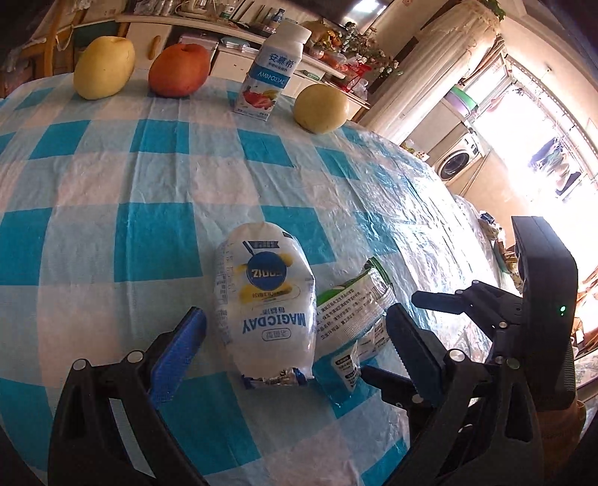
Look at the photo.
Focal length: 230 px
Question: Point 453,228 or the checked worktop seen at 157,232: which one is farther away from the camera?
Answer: point 453,228

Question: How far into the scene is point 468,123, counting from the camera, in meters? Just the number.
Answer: 1.542

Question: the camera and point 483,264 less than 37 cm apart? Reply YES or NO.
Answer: NO.

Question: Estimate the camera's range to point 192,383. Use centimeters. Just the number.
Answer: 9.2

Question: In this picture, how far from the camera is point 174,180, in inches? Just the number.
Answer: 6.0

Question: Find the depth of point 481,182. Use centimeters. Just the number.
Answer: 224.5

